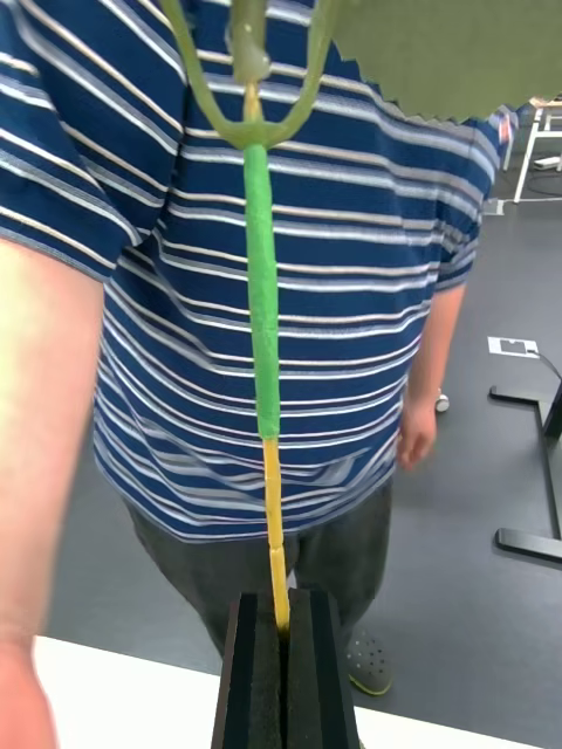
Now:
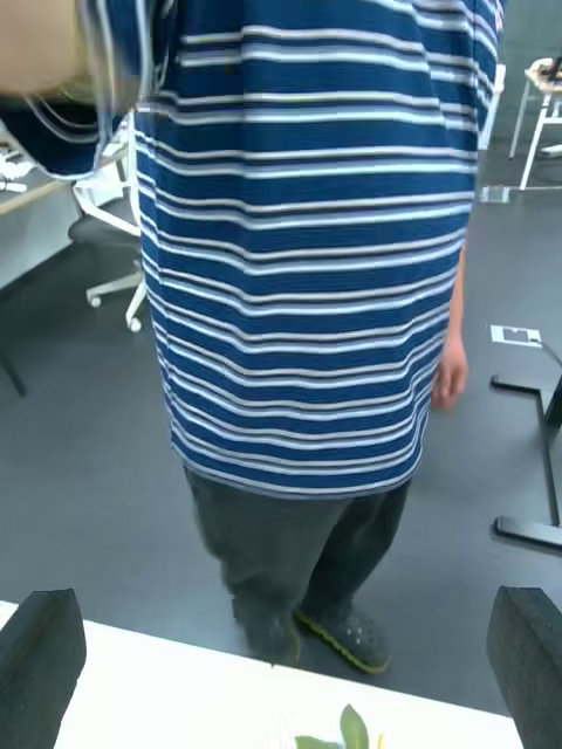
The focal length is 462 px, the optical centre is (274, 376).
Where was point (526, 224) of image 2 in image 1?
[521, 235]
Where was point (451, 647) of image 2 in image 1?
[454, 664]
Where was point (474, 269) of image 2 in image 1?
[471, 281]
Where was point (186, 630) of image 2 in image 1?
[187, 649]
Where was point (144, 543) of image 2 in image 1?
[144, 561]
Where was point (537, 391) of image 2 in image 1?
[536, 402]
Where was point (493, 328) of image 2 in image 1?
[490, 339]
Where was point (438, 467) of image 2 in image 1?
[438, 480]
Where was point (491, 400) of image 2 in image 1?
[489, 413]
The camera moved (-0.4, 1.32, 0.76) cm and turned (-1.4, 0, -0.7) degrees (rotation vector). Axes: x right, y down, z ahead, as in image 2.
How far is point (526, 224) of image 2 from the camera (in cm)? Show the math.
Match in image 1: (521, 235)
Lens distortion: small
Corrected for the turn = (521, 235) rotated by (1.4, 0, 0.7) degrees = (525, 226)
Parallax in y = 226 − 224 = 2 px, too small to triangulate
Depth by eye ≈ 308.8 cm
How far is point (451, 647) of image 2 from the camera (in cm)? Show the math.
Match in image 1: (454, 664)
Lens distortion: small
Corrected for the turn = (454, 664) rotated by (1.4, 0, 0.7) degrees = (448, 651)
Parallax in y = 651 − 647 = 4 px, too small to triangulate
Depth by eye ≈ 110.3 cm
